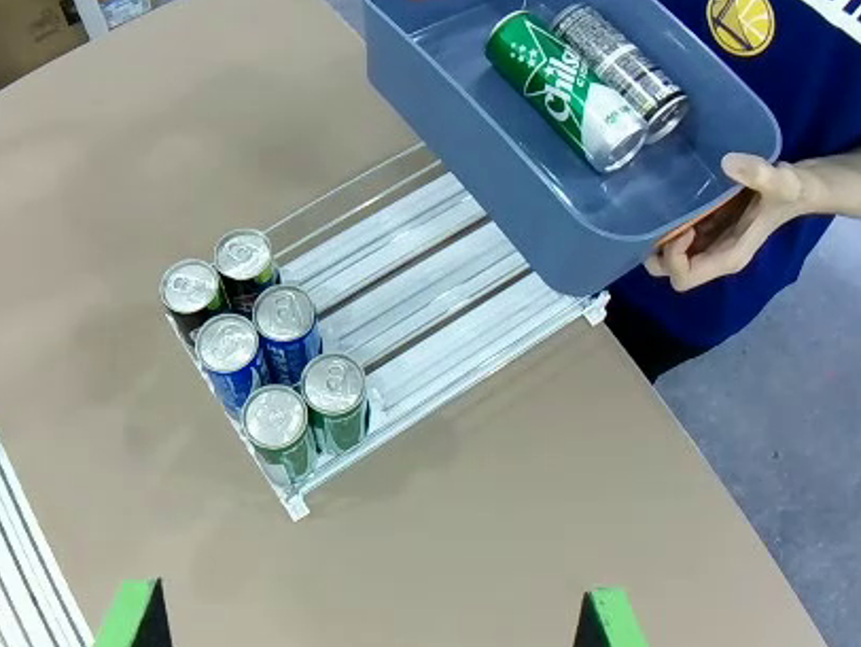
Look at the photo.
| estimated depth of the dark blue bin at (580, 223) | 42.5cm |
| grip width for the green can at (334, 380) | 4.4cm |
